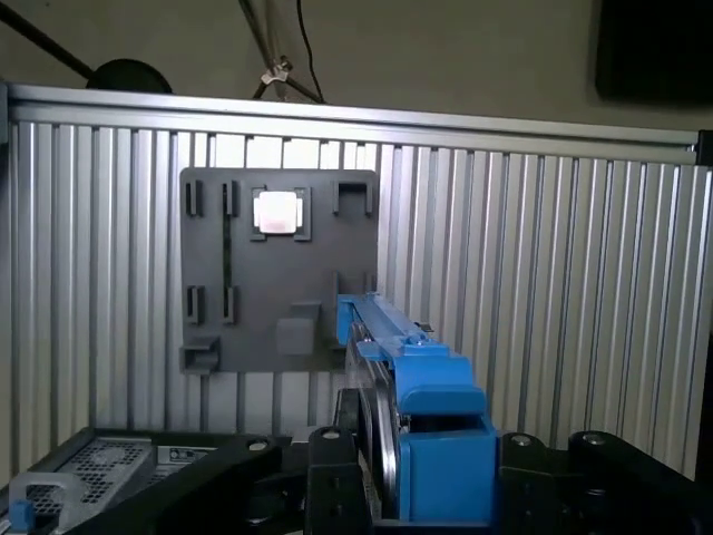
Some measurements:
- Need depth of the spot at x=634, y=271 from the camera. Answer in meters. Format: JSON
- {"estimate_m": 0.499}
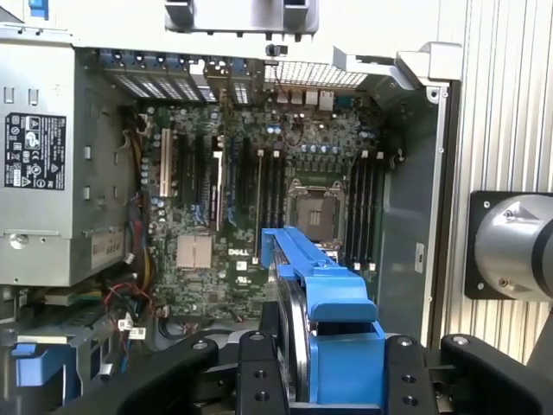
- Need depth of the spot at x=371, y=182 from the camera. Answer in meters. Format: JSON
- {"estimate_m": 0.453}
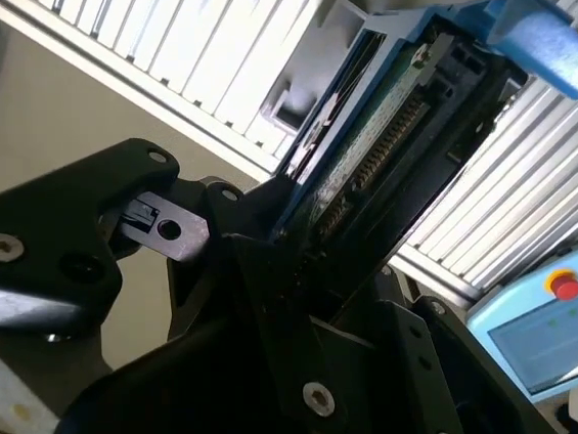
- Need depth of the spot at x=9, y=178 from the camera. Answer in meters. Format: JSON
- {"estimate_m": 1.425}
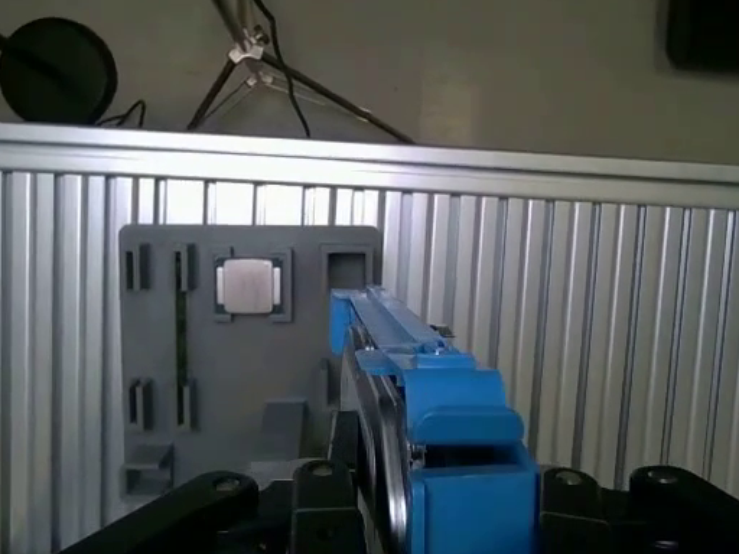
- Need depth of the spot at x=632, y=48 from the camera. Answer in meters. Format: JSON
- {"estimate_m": 1.308}
